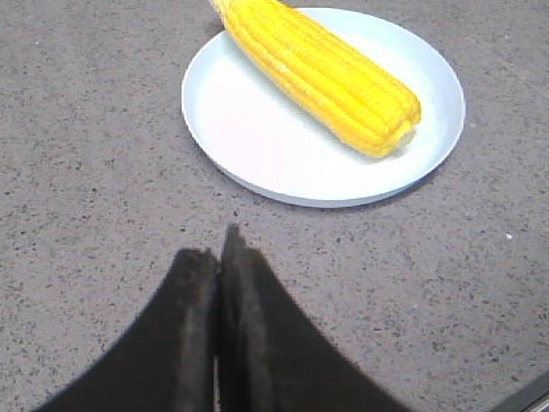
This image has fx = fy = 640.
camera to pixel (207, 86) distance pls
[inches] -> 17.2 in
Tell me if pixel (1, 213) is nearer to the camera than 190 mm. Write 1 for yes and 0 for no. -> 0
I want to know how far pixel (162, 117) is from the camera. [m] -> 0.430 m
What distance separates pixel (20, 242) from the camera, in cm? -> 36.6 cm
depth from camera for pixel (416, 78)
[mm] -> 452 mm
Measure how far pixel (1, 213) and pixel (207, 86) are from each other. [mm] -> 157 mm
